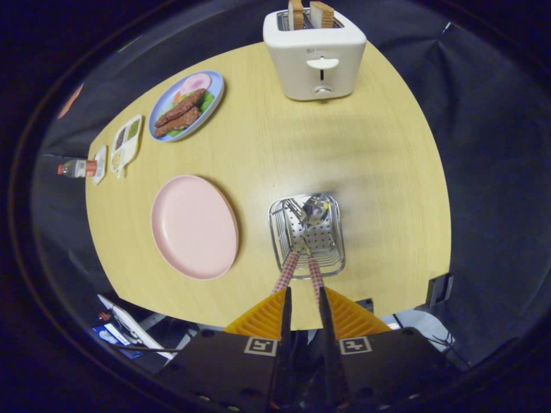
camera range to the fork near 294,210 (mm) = 285
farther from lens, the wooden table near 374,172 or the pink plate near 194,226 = pink plate
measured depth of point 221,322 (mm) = 335
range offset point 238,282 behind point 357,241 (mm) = 46
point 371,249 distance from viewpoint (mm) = 266
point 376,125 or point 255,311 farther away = point 376,125
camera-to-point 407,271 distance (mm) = 250
